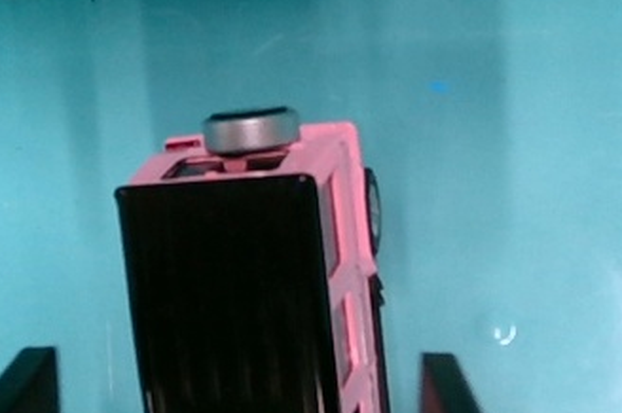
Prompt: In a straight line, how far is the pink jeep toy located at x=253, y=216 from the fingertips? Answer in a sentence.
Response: From the fingertips, the distance to the pink jeep toy located at x=253, y=216 comes to 0.045 meters.

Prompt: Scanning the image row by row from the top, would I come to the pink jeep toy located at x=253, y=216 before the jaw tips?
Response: Yes.

